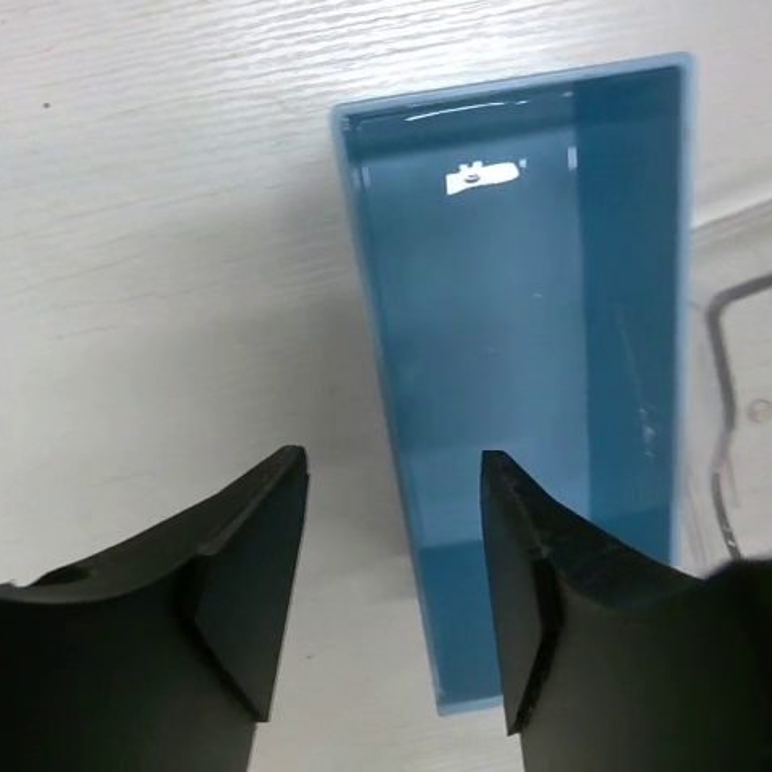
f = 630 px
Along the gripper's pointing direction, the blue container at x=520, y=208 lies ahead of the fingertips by ten centimetres.
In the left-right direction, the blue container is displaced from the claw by four centimetres right.
